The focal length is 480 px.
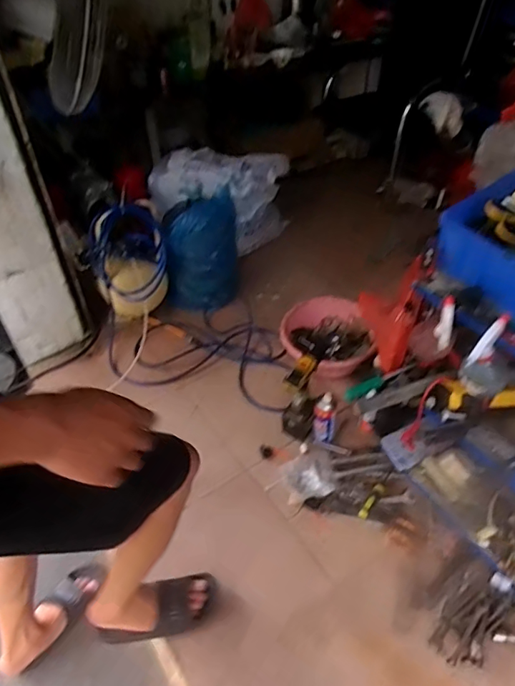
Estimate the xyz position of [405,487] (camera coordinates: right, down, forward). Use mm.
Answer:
(391, 384, 1283)

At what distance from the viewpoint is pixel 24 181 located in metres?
1.327

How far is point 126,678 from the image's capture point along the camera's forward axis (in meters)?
1.098

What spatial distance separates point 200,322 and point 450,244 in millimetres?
1125

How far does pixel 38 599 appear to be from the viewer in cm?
121.8

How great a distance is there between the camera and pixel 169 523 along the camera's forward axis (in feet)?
2.880

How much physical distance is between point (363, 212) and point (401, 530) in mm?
1448

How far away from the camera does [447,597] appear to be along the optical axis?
43.12 inches

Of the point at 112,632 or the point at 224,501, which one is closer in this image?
the point at 112,632

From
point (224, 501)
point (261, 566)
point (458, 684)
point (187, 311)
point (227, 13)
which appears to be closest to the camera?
point (458, 684)

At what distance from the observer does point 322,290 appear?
1944 mm

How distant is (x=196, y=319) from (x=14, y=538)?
1312 millimetres

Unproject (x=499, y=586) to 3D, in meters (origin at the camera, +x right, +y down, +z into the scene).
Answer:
(0.536, 0.539, 1.072)

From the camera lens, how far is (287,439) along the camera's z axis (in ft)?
4.739

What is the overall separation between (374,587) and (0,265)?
4.513 feet

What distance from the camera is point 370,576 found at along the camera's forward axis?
1.145 metres

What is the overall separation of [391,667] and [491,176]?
3.415 feet

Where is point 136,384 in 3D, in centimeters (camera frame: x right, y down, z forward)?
(-39.1, 13.3, 156.4)

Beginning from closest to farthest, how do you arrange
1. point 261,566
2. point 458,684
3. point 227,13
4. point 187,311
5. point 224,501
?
point 458,684 → point 261,566 → point 224,501 → point 187,311 → point 227,13

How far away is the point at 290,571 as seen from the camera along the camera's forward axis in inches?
46.57

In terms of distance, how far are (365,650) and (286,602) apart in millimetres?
193

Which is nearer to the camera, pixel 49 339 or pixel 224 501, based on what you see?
pixel 224 501

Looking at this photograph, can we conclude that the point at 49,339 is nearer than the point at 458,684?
No
